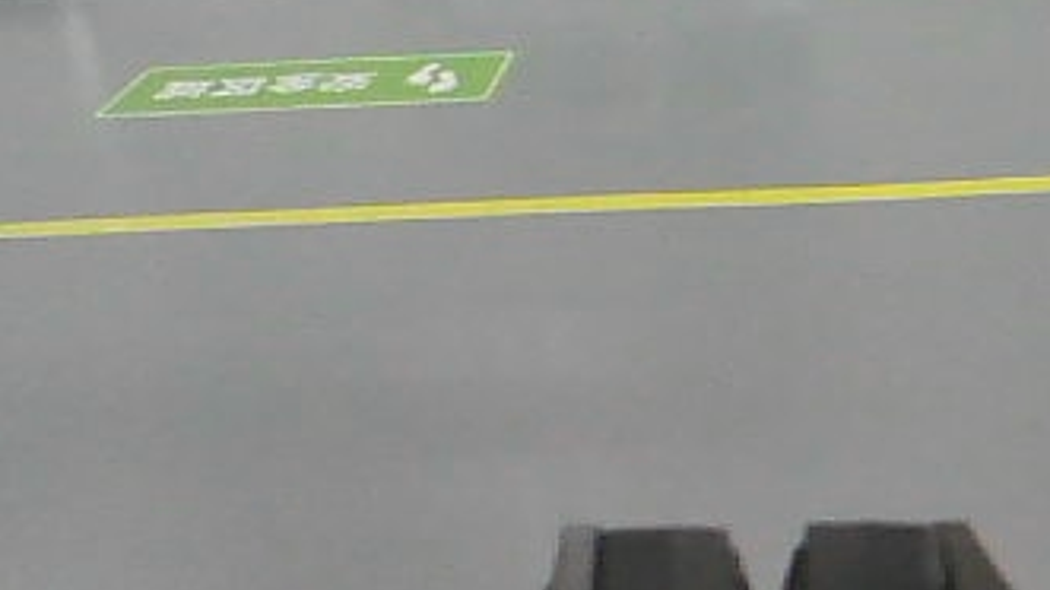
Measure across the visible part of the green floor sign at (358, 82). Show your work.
True size ≈ 72.4 cm
Edge pixels: (121, 94), (501, 75)
Apparent size = sqrt((501 - 121)^2 + (94 - 75)^2) = 380 px
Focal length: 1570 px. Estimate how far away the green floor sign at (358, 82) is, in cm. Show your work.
Distance from the camera = focal length * true size / apparent size = 1570 * 72.4 / 380 = 299.1 cm
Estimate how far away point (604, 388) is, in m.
1.87
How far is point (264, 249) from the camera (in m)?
2.30
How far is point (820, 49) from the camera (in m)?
2.90
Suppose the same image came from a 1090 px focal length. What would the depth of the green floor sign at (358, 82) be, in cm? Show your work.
Distance from the camera = focal length * true size / apparent size = 1090 * 72.4 / 380 = 207.7 cm
